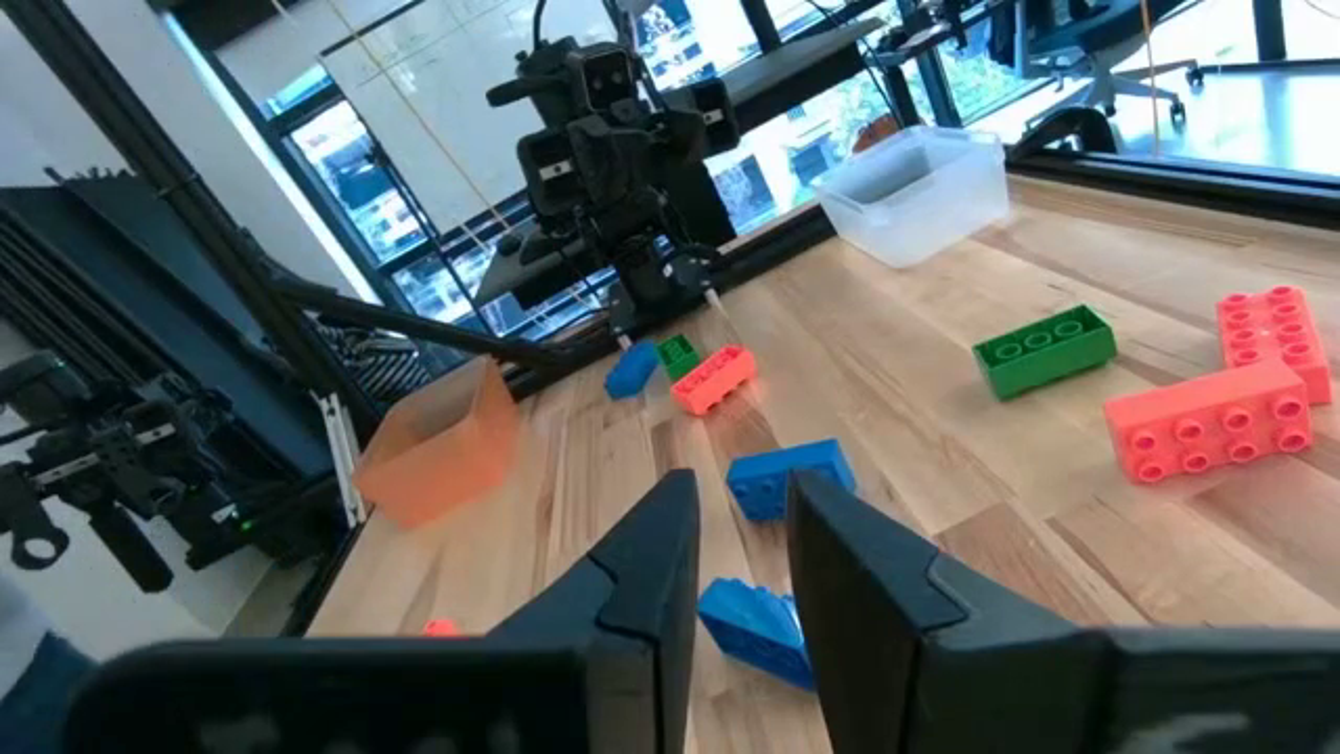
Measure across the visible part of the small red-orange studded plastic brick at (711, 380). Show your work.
True size ≈ 6.8 cm
Opposite edges: (682, 403), (751, 351)
Size in the image = √((751 - 682)² + (403 - 351)²) = 86 px
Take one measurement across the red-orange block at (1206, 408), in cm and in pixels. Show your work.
True size ≈ 3.5 cm
Opposite edges: (1200, 377), (1219, 463)
Size in the image = √((1219 - 1200)² + (463 - 377)²) = 88 px
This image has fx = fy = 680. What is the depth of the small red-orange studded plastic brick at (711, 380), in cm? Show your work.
Distance = focal length × true size / size in the image = 680 × 6.8 / 86 = 53.8 cm
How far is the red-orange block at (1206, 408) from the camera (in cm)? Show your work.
Distance = focal length × true size / size in the image = 680 × 3.5 / 88 = 27.0 cm
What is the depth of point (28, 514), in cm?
65.2
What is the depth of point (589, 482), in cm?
52.3
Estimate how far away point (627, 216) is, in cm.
69.8
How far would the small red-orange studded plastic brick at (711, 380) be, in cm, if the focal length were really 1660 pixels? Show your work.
Distance = focal length × true size / size in the image = 1660 × 6.8 / 86 = 131.3 cm
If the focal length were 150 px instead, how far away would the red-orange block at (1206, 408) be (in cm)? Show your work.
Distance = focal length × true size / size in the image = 150 × 3.5 / 88 = 6.0 cm
